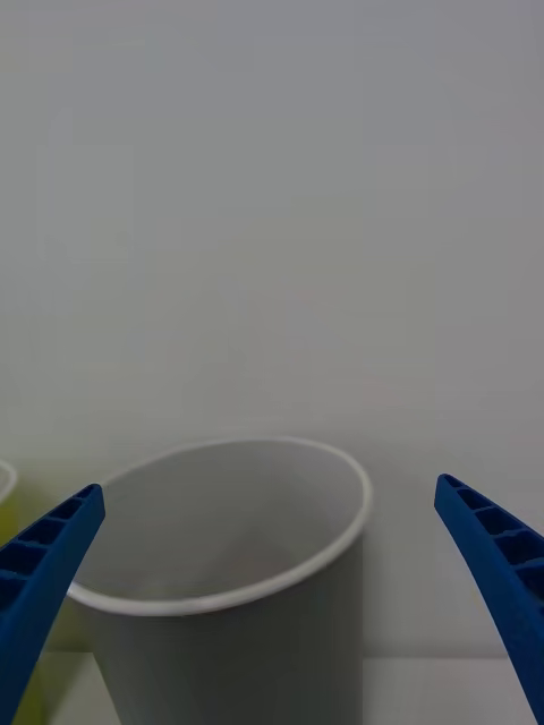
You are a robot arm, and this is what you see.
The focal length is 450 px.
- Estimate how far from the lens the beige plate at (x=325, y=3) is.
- I can't answer that: there isn't a beige plate in the photo.
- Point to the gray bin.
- (x=228, y=566)
